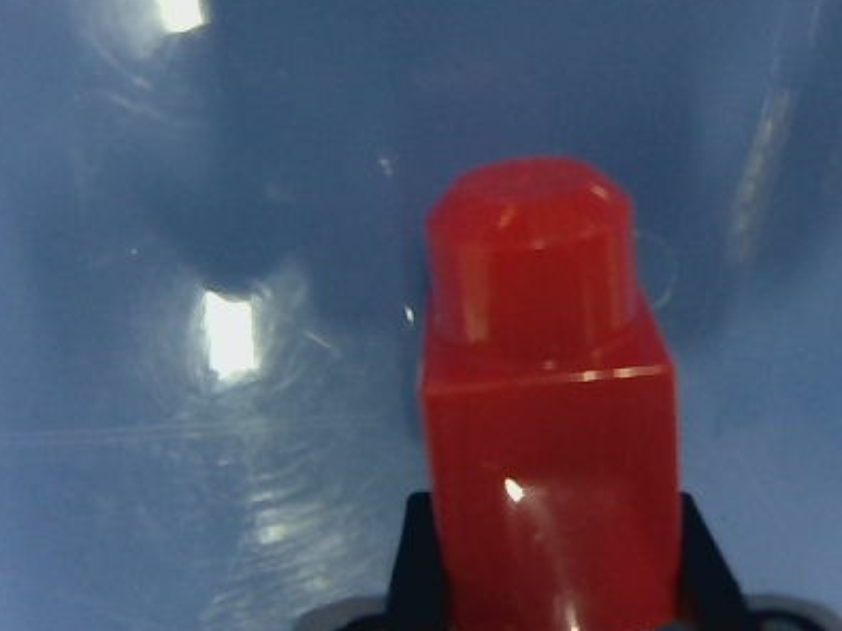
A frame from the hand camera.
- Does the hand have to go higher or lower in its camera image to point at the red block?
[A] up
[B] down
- [A] up
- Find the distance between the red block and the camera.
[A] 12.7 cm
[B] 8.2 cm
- [A] 12.7 cm
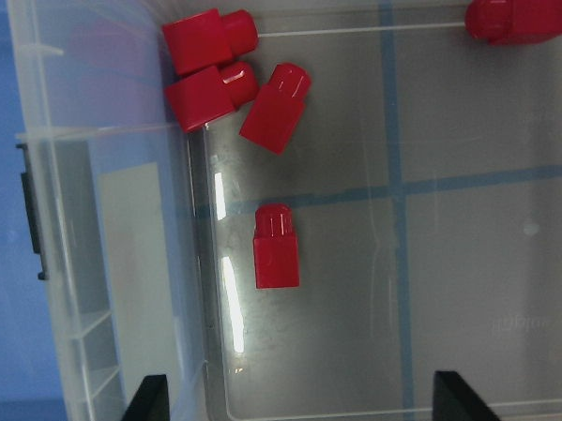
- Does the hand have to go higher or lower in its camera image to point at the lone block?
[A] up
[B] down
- [A] up
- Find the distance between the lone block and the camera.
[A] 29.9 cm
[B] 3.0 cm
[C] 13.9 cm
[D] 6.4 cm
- [A] 29.9 cm
